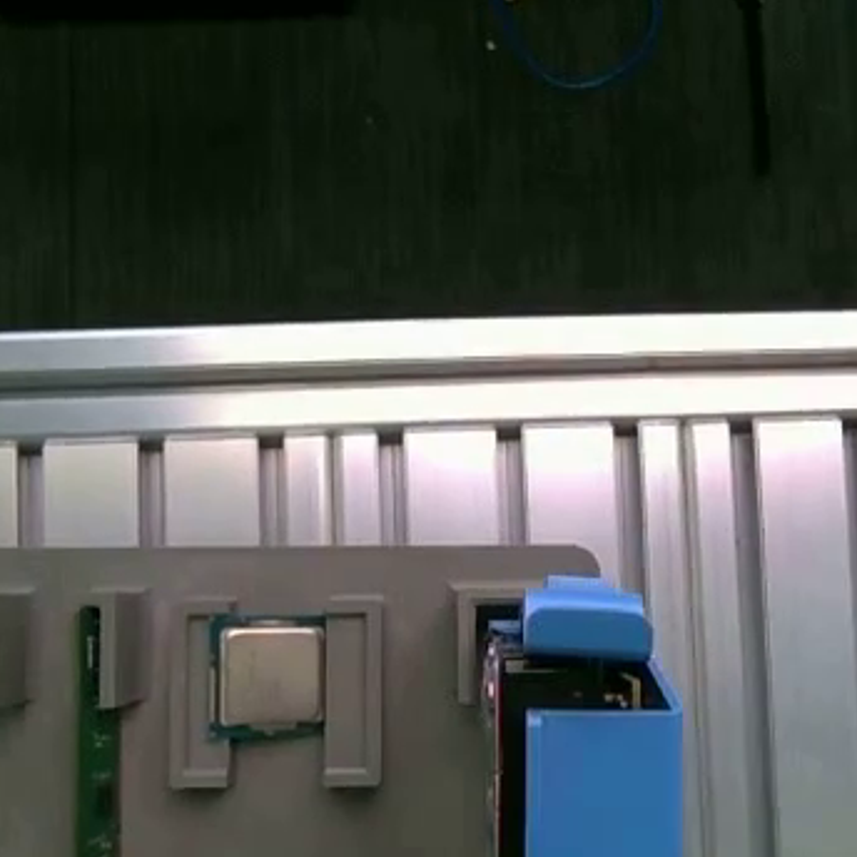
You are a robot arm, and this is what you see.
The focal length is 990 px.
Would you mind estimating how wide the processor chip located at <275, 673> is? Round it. That'd be about 3 centimeters.
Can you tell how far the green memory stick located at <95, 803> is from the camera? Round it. About 29 centimeters.
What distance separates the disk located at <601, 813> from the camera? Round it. The depth is 13 centimeters.
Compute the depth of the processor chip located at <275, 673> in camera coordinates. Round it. Roughly 31 centimeters.
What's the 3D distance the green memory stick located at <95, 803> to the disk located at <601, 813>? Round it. It's about 22 centimeters.
